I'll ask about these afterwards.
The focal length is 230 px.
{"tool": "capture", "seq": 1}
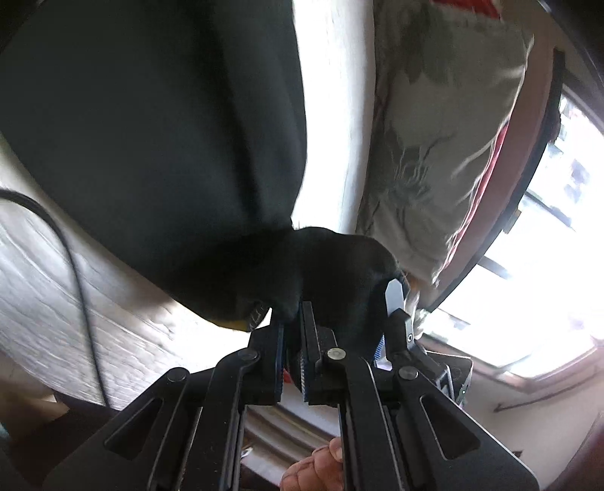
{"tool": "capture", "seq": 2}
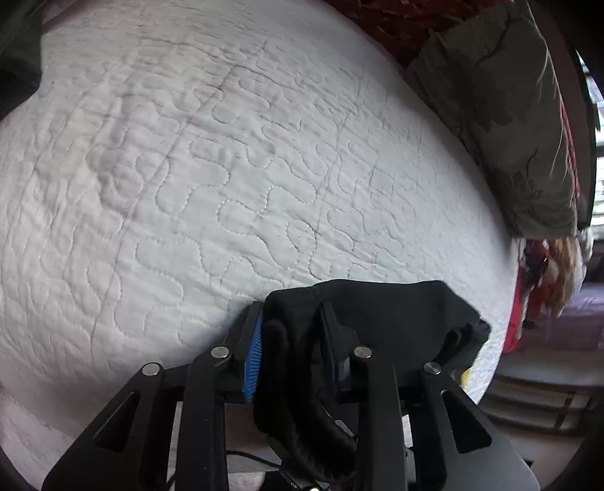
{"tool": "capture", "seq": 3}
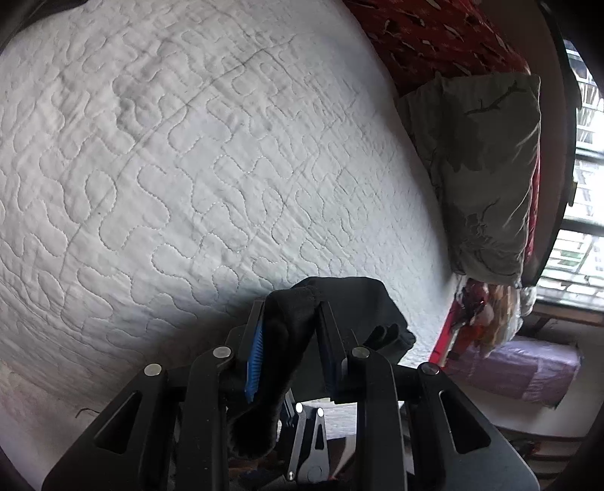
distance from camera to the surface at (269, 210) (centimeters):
16.4
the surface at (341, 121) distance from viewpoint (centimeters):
20.7
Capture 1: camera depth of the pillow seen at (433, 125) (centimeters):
30.8
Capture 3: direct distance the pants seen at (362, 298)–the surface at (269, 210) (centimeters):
14.0
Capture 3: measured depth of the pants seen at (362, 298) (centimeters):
23.4
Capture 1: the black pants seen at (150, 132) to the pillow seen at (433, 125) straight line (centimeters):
42.0
